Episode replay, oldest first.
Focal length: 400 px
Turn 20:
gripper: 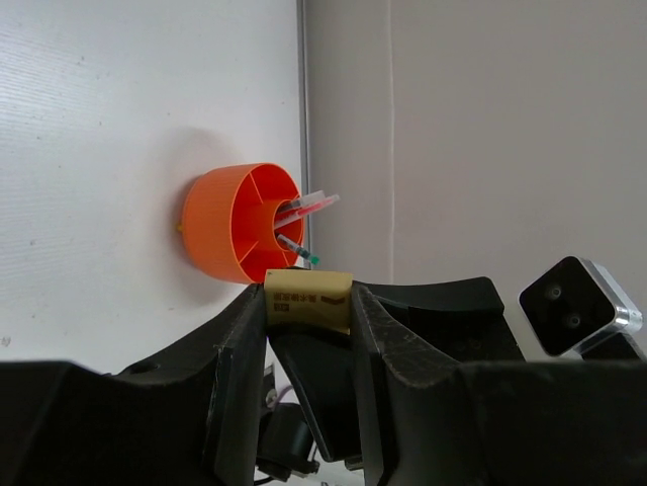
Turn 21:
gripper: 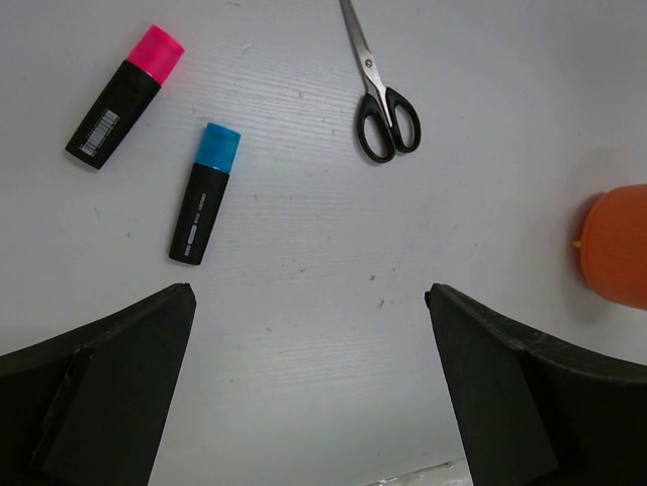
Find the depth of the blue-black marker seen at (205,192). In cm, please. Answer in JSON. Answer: {"value_cm": 28.9}
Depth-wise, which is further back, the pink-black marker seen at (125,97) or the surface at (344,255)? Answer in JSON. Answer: {"value": "surface at (344,255)"}
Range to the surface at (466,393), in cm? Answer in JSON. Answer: {"value_cm": 11.4}
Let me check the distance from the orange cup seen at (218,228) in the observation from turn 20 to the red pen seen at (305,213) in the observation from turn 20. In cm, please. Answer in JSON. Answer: {"value_cm": 10.7}
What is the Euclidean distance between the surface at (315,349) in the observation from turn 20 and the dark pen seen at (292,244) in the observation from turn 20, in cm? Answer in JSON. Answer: {"value_cm": 33.1}
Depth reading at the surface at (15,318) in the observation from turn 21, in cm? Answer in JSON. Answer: {"value_cm": 26.0}
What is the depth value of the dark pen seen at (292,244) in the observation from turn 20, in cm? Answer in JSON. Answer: {"value_cm": 47.1}
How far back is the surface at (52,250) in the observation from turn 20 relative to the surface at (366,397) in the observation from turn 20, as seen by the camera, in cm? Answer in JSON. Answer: {"value_cm": 25.1}
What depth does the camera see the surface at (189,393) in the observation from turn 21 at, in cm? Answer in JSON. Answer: {"value_cm": 30.9}
